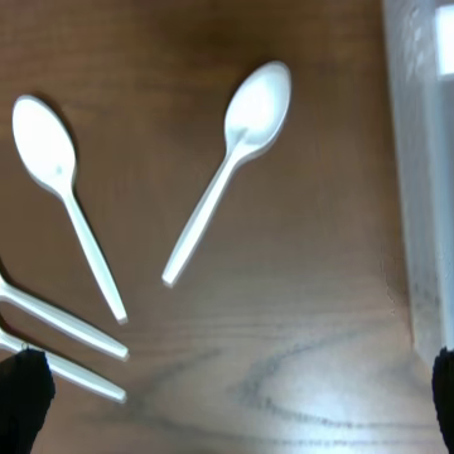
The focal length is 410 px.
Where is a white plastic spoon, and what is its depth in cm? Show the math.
Location: (44, 144)
Endpoints: (20, 97), (121, 298)
Size in pixels = √((121 − 20)² + (298 − 97)²) = 225 px
Physical size ≈ 15.8 cm
Depth = focal length × physical size / size in pixels = 410 × 15.8 / 225 = 28.8 cm
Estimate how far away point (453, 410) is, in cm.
8.6
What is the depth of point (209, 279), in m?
0.297
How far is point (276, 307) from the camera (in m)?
0.295
